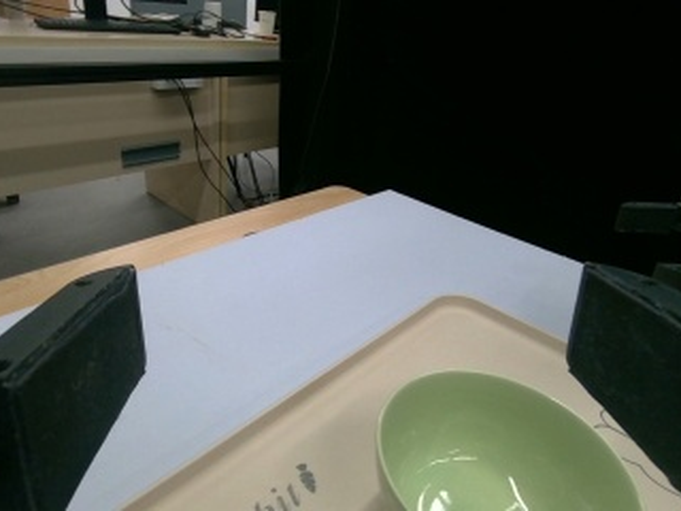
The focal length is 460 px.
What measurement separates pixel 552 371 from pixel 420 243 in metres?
0.229

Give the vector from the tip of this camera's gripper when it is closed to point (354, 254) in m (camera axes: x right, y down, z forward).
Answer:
(0.014, -0.009, 0.417)

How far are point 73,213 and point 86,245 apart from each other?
0.291 metres

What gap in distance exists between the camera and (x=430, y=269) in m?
0.523

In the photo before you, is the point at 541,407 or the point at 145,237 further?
the point at 145,237

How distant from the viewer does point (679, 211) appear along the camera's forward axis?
38.9cm

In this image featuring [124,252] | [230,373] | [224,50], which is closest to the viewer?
[230,373]

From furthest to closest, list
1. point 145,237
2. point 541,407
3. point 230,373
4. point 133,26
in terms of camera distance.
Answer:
point 145,237, point 133,26, point 230,373, point 541,407

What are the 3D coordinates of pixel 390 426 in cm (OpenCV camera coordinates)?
(2.6, 9.2, 25.0)

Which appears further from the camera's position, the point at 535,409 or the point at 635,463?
the point at 635,463

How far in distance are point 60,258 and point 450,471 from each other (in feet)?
5.215

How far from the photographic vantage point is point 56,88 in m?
1.149

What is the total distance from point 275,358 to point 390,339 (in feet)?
0.326

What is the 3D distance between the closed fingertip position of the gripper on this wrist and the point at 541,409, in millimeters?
206

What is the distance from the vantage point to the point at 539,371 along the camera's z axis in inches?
15.39

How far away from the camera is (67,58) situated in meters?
1.072

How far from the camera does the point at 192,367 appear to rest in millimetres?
341

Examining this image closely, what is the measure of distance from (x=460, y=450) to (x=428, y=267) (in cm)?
26.8

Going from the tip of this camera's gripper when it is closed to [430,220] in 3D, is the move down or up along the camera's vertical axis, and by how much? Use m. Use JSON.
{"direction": "up", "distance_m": 0.056}

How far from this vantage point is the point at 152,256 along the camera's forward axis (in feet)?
1.648

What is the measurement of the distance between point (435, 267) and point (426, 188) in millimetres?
698

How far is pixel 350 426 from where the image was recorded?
1.021ft

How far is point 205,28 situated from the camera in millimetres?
1534

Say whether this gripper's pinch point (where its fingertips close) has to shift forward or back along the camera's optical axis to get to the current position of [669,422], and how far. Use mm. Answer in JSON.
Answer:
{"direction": "back", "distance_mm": 38}

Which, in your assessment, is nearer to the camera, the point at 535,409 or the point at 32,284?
the point at 535,409

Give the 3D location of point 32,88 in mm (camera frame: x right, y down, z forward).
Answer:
(-781, -425, 1109)

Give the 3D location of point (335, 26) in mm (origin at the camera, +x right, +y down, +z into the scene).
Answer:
(-16, -615, 1240)
